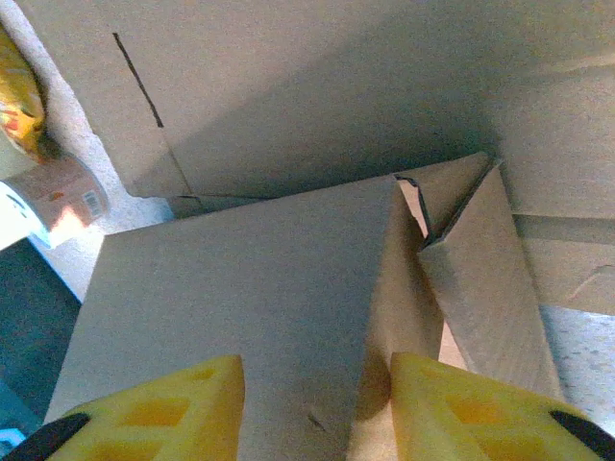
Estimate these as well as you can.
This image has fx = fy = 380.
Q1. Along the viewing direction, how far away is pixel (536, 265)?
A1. approximately 0.150 meters

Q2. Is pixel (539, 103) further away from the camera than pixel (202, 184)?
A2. no

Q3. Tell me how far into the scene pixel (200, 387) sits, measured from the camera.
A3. approximately 0.074 meters

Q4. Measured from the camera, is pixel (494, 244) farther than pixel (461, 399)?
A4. yes

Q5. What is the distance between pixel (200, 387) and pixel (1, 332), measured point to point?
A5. approximately 0.837 meters

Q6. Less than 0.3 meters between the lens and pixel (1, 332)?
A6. no

